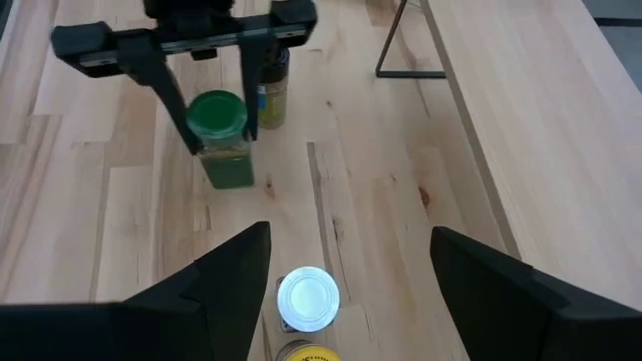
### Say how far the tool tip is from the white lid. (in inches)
5.5

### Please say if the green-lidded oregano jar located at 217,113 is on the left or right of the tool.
left

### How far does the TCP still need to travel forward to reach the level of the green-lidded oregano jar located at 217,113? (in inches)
6.0

